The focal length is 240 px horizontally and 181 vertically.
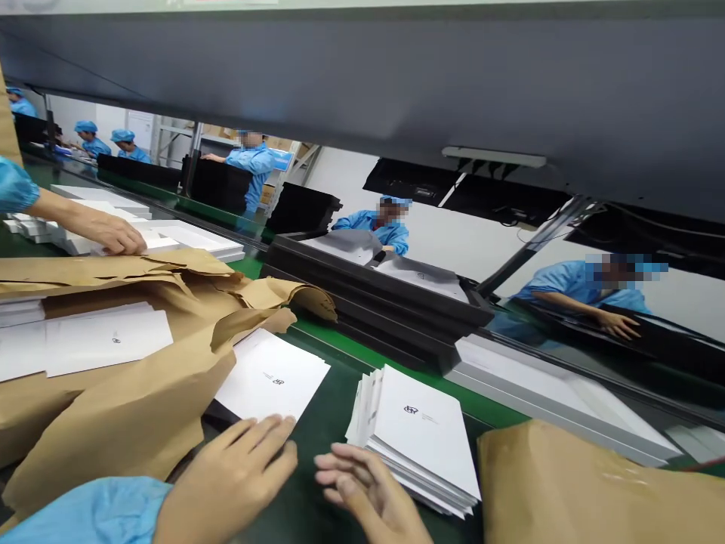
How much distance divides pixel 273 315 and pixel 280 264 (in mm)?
193

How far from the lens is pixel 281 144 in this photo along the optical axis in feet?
7.042

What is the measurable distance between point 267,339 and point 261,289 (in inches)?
5.54

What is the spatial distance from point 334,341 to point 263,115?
159.2cm

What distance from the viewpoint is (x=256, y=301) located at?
40.4 centimetres

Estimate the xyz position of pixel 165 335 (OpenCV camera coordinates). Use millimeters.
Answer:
(-314, 144, 313)

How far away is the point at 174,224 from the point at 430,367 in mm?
977

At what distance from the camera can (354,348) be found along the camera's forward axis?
21.14 inches

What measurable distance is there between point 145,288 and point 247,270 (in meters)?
0.338

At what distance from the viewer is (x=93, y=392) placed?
15.2 cm

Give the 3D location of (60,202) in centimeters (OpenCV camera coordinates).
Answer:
(-44.5, -14.2, 22.9)

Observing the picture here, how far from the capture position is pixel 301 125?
45.59 inches

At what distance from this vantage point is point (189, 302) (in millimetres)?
414

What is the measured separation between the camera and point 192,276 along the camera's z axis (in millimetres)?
499

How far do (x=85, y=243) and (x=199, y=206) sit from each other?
1.609 meters

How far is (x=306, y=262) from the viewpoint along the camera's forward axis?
0.494 meters

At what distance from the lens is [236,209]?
164.8 centimetres

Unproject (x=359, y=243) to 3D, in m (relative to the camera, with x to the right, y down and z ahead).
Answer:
(-0.010, -0.101, 0.657)
